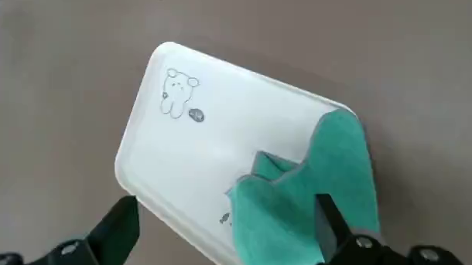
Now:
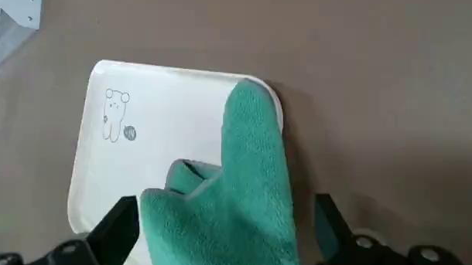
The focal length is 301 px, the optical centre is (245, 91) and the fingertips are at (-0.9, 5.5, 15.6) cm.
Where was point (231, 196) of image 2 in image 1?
[321, 191]
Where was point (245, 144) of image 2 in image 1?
[343, 158]
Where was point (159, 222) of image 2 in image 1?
[254, 198]
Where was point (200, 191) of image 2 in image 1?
[285, 180]
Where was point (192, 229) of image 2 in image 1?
[280, 206]
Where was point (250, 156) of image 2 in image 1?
[347, 167]
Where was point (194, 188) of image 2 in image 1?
[278, 177]
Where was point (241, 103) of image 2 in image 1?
[341, 127]
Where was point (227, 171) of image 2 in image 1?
[321, 172]
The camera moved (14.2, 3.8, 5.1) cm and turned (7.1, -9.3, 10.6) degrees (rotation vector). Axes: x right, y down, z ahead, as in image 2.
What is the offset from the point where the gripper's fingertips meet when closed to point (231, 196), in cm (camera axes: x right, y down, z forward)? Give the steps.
Match in image 1: (321, 191)
Lens distortion: small
Corrected for the turn = (321, 191) rotated by (-7.1, 9.3, -10.6) degrees = (404, 220)
Disparity in x = 404 - 231 = 173 px
Pixels from centre = 404 - 245 = 159 px
Depth = (focal length * move right - pixels from centre * move ahead) / disparity = (301 * 14.2 - 159 * 5.1) / 173 = (4274.2 - 810.9) / 173 = 3463.3 / 173 = 20.0 cm
Right of the camera = (x - centre x) * depth / focal length = (231 - 245) * 20.0 / 301 = -0.9 cm
Down from the camera = (y - centre y) * depth / focal length = (196 - 91) * 20.0 / 301 = 7.0 cm
From the fingertips = (right, down, depth) - fingertips = (-0.9, 7.0, 20.0) - (-0.9, 5.5, 15.6) = (0.0, 1.5, 4.4) cm
Would closing now pinch that exact spot? no
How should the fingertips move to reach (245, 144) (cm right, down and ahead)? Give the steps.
Match in image 1: (343, 158)
Lens distortion: small
Corrected for the turn = (343, 158) rotated by (-7.1, 9.3, -10.6) degrees = (421, 179)
Disparity in x = 421 - 245 = 176 px
Pixels from centre = 421 - 245 = 176 px
Depth = (focal length * move right - pixels from centre * move ahead) / disparity = (301 * 14.2 - 176 * 5.1) / 176 = (4274.2 - 897.6) / 176 = 3376.6 / 176 = 19.2 cm
Right of the camera = (x - centre x) * depth / focal length = (245 - 245) * 19.2 / 301 = 0.0 cm
Down from the camera = (y - centre y) * depth / focal length = (144 - 91) * 19.2 / 301 = 3.4 cm
From the fingertips = (right, down, depth) - fingertips = (0.0, 3.4, 19.2) - (-0.9, 5.5, 15.6) = (0.9, -2.1, 3.6) cm
Would closing now pinch that exact spot? no
